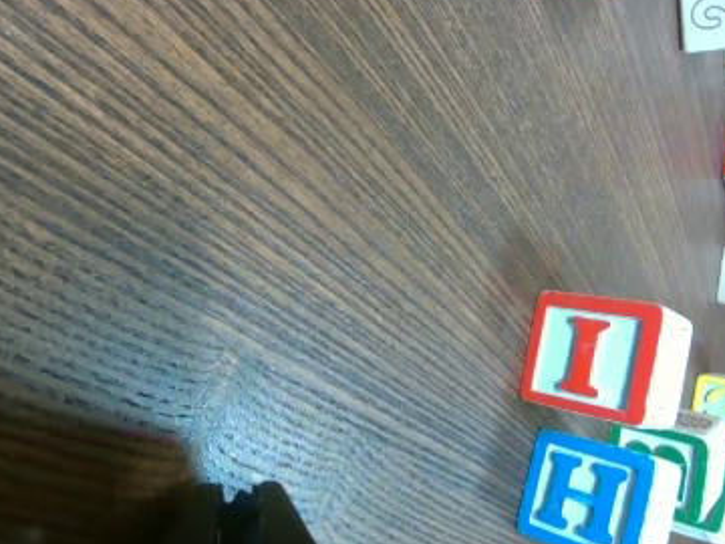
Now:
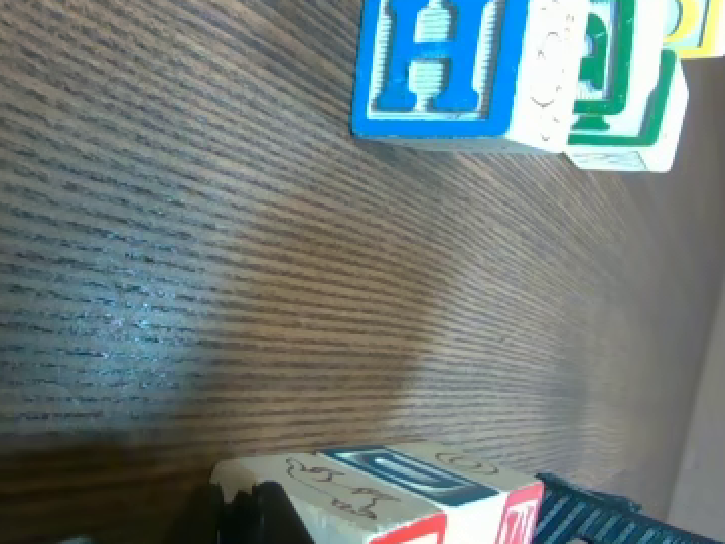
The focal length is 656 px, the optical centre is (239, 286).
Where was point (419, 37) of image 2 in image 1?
[572, 485]
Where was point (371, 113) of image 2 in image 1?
[533, 521]
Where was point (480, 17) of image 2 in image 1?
[616, 488]
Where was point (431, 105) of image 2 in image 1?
[578, 531]
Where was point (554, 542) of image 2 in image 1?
out of view
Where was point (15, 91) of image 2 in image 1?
[383, 537]
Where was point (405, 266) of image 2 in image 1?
out of view
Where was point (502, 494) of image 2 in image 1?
out of view
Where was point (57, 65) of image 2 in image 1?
[401, 520]
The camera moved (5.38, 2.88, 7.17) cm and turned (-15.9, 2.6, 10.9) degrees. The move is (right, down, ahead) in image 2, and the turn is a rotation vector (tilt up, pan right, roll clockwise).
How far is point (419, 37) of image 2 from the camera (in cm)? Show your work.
Match in image 1: (572, 485)
Lens distortion: small
With the camera's turn undone = (572, 485) rotated by (15.9, -2.6, -10.9) degrees = (539, 237)
Parallax in y = 237 − 37 = 200 px
Pixels from centre = 237 − 286 = -49 px
Depth = (focal length × move down − pixels from centre × move ahead) ÷ parallax = (656 × 2.88 − (-49) × 7.17) ÷ 200 = (1889.28 − (-351.33)) ÷ 200 = 2240.61 ÷ 200 = 11.2 cm
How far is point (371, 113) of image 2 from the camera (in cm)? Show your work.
Match in image 1: (533, 521)
Lens distortion: small
With the camera's turn undone = (533, 521) rotated by (15.9, -2.6, -10.9) degrees = (505, 276)
Parallax in y = 276 − 113 = 163 px
Pixels from centre = 276 − 286 = -10 px
Depth = (focal length × move down − pixels from centre × move ahead) ÷ parallax = (656 × 2.88 − (-10) × 7.17) ÷ 163 = (1889.28 − (-71.7)) ÷ 163 = 1960.98 ÷ 163 = 12.0 cm
